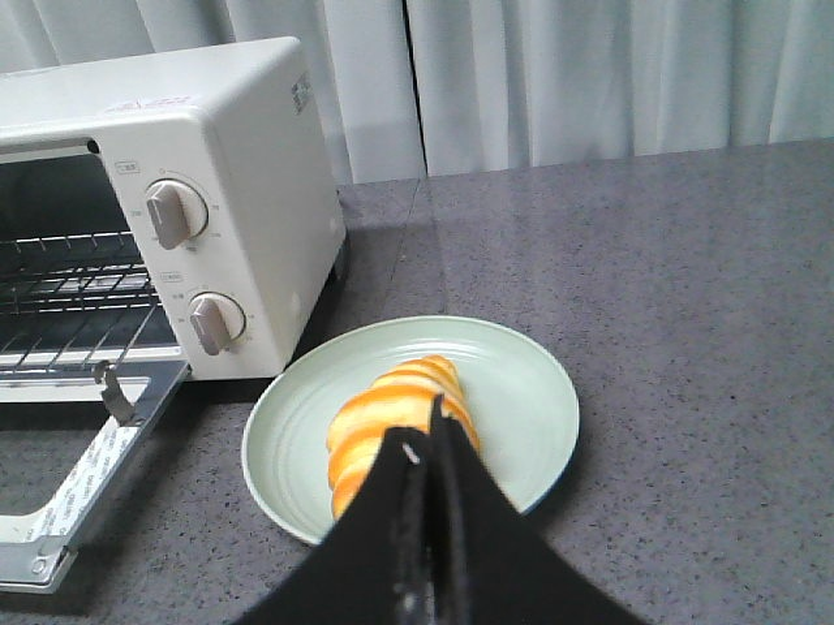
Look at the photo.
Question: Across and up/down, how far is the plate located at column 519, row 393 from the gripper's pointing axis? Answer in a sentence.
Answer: To line the gripper up with the plate located at column 519, row 393 in its own frame, it should move 6.2 centimetres to the right and 12.8 centimetres down.

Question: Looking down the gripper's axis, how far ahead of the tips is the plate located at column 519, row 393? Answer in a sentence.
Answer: Ignoring sideways offset, the plate located at column 519, row 393 is ahead of the fingertips along the approach axis by 26.1 centimetres.

